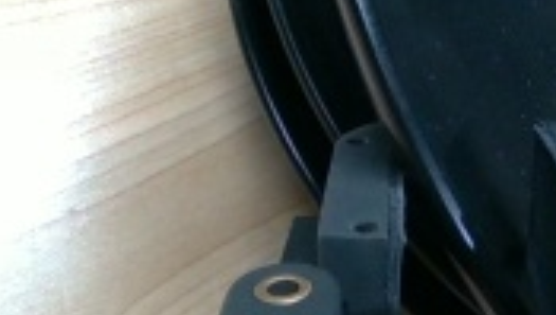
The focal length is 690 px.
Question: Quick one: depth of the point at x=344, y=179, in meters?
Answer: 0.090 m

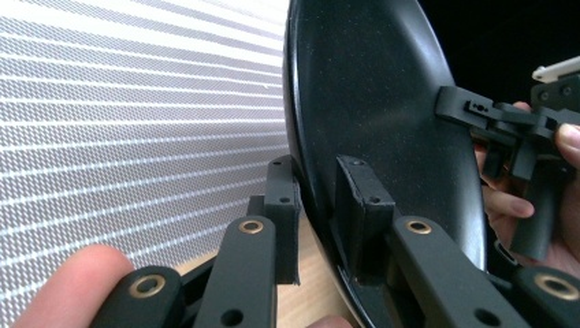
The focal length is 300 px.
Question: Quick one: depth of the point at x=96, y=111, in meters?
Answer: 0.168 m

